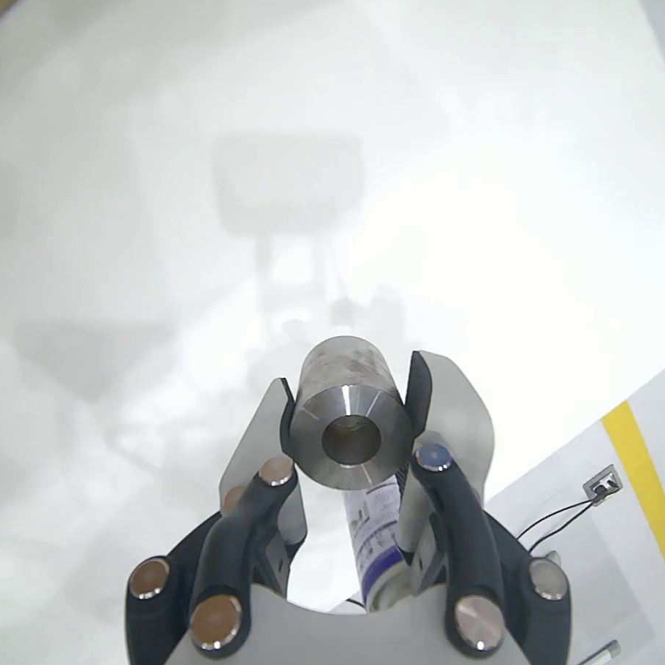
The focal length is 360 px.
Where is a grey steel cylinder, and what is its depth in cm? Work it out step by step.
Location: (351, 428)
Edge pixels: (290, 435), (398, 394)
Apparent size = √((398 - 290)² + (435 - 394)²) = 116 px
Actual size ≈ 3.4 cm
Depth = focal length · actual size / apparent size = 360 · 3.4 / 116 = 10.6 cm
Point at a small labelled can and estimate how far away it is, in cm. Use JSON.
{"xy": [384, 573], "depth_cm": 13.5}
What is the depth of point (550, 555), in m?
1.01
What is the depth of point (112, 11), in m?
0.14
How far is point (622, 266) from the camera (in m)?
0.20
